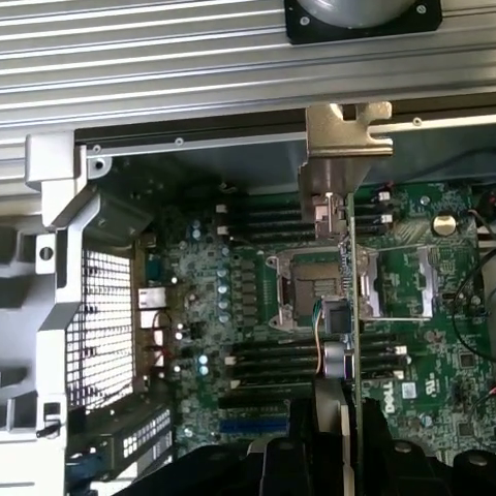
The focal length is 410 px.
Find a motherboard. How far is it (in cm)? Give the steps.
Position in the image: (247, 274)
Endpoints: (166, 335), (485, 320)
Apparent size = √((485 − 166)² + (335 − 320)²) = 319 px
Actual size ≈ 28.9 cm
Distance = focal length × actual size ÷ apparent size = 410 × 28.9 ÷ 319 = 37.1 cm
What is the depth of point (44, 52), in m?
0.439
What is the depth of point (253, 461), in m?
0.098
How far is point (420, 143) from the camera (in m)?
0.261
